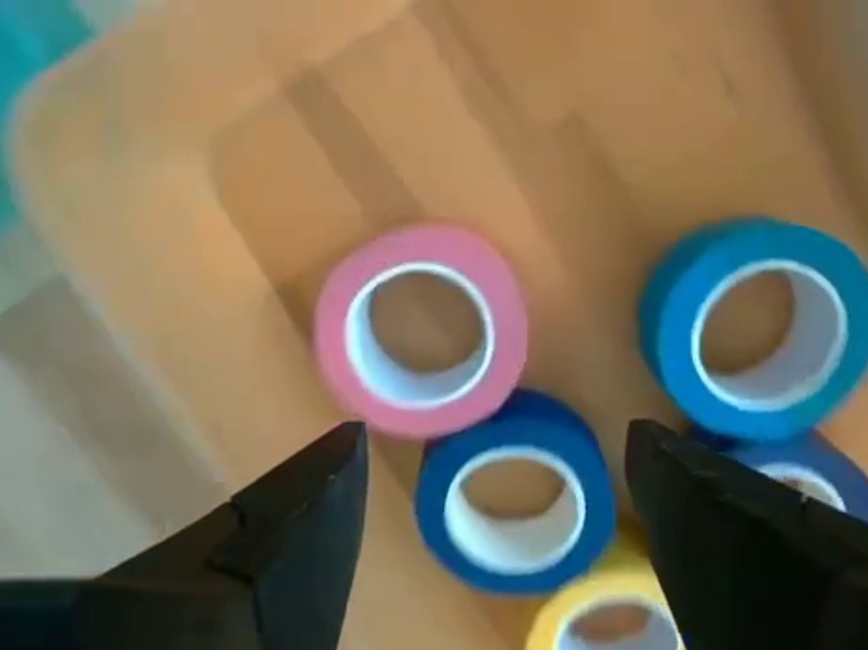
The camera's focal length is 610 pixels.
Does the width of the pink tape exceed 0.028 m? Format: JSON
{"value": true}
